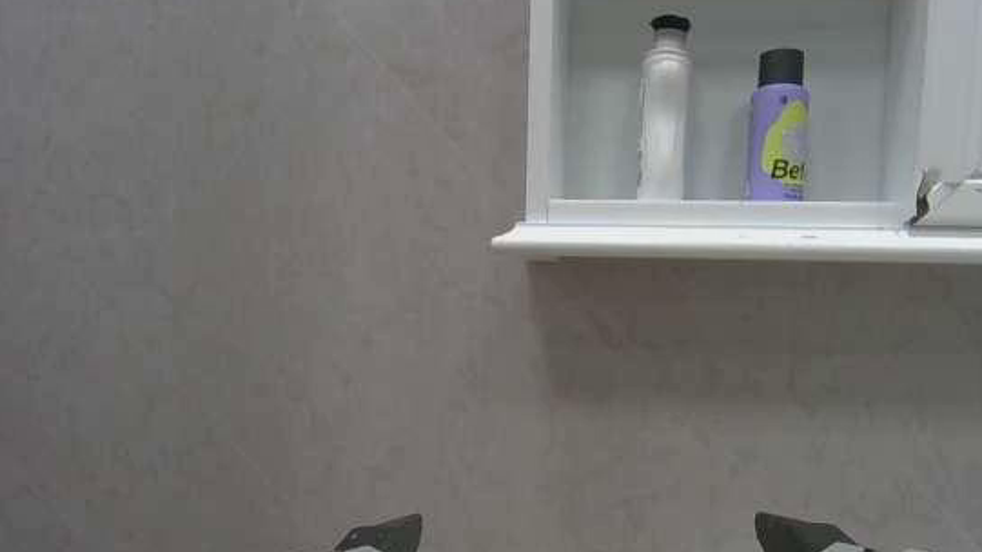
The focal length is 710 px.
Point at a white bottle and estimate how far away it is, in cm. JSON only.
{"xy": [663, 109], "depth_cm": 55.1}
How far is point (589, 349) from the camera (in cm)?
63.7
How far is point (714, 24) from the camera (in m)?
0.596
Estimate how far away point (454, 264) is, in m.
0.649
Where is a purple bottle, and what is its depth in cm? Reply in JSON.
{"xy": [781, 122], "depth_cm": 54.1}
